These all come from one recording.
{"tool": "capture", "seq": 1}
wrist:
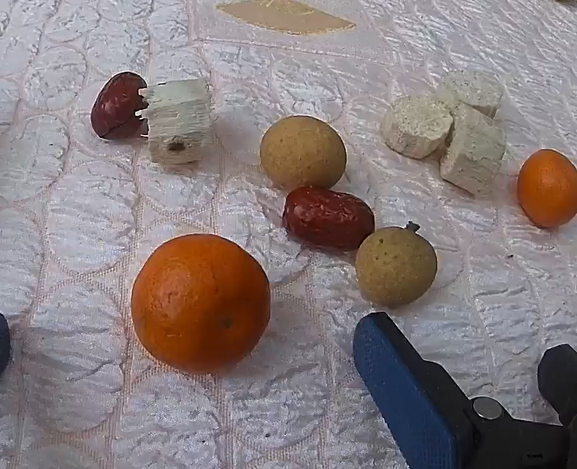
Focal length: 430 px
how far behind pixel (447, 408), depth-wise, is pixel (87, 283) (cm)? That's about 3.5 cm.
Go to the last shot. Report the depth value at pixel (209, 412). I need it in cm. Its depth is about 10.3 cm.
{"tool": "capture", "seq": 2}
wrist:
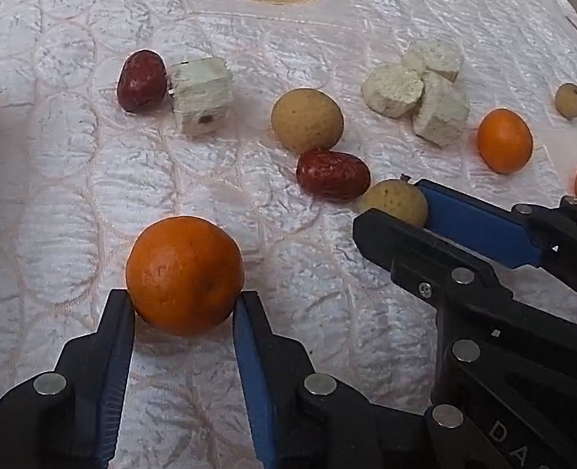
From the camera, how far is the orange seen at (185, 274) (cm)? Roughly 10.3 cm.
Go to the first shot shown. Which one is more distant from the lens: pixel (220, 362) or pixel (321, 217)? The farther one is pixel (321, 217).
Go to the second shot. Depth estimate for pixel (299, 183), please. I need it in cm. Somewhere near 15.9 cm.
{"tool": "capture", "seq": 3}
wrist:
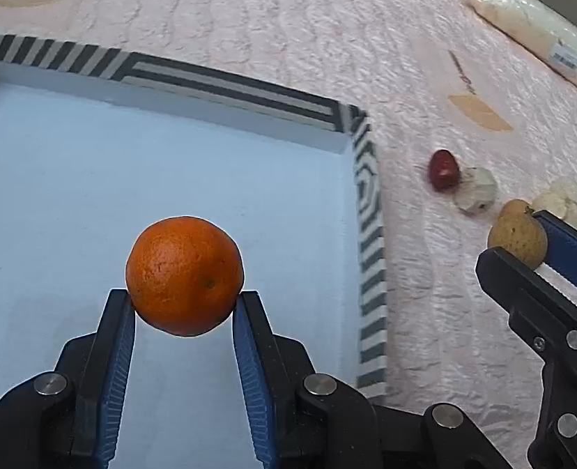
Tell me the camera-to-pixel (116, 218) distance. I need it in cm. Roughly 18.1 cm from the viewpoint.
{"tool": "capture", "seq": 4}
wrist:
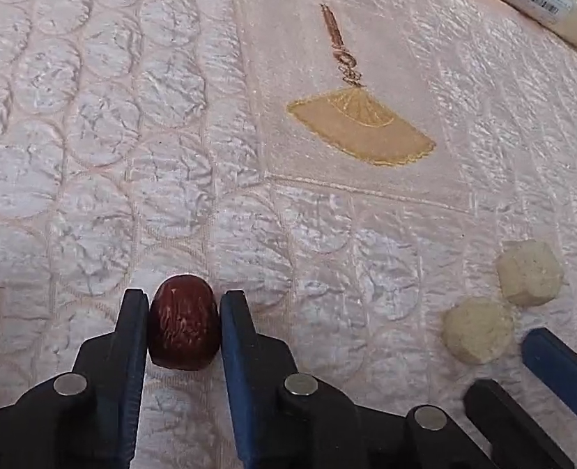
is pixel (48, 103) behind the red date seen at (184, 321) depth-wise Yes
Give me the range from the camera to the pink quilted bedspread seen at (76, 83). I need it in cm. Its depth is about 15.1 cm.
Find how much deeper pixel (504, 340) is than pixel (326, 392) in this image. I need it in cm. It's 7.2 cm deeper.
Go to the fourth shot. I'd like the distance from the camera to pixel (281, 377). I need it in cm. I'd say 8.7 cm.
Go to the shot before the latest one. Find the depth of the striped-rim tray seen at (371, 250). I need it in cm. Roughly 18.4 cm from the viewpoint.
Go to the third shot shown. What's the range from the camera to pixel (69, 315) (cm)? Somewhere near 15.4 cm.
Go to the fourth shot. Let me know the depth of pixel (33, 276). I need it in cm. It's roughly 12.0 cm from the lens.
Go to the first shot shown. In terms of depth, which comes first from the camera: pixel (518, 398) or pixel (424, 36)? It's pixel (518, 398).
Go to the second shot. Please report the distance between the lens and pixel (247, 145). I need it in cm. The camera is 16.6 cm from pixel (247, 145).
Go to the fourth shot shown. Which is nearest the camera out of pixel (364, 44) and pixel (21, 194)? Pixel (21, 194) is nearer.
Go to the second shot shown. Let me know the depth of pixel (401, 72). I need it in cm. About 19.2 cm from the camera.
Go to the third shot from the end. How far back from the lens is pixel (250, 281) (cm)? Depth: 14.2 cm.
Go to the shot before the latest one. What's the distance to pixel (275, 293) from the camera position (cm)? Roughly 19.0 cm from the viewpoint.
